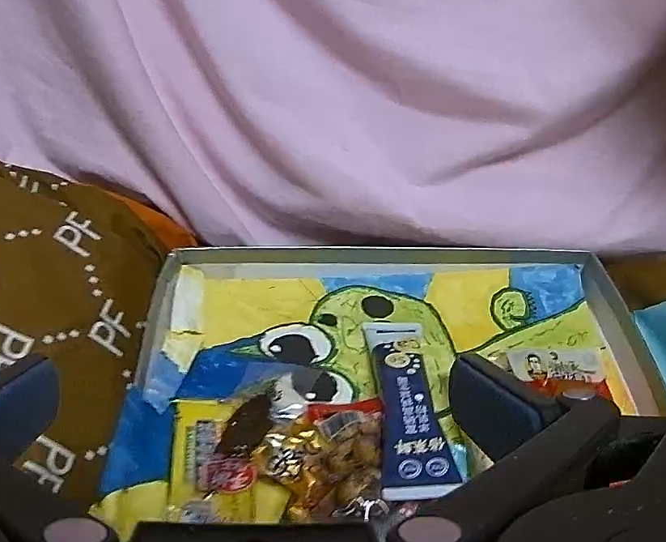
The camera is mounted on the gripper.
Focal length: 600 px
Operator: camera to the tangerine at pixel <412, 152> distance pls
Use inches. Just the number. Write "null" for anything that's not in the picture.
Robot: null
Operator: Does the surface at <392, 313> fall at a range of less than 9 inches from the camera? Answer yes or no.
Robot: no
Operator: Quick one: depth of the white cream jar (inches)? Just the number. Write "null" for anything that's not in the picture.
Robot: null
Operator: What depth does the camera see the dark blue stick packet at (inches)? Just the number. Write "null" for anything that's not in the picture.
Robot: 14.0
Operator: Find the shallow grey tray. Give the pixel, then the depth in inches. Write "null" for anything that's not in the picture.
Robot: <606, 283>, 18.2 inches
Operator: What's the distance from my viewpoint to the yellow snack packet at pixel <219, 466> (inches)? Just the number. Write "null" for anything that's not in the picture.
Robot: 13.2
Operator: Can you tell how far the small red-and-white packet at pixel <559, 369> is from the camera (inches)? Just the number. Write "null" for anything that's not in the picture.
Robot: 16.9
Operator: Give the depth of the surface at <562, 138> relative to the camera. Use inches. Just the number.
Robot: 19.8
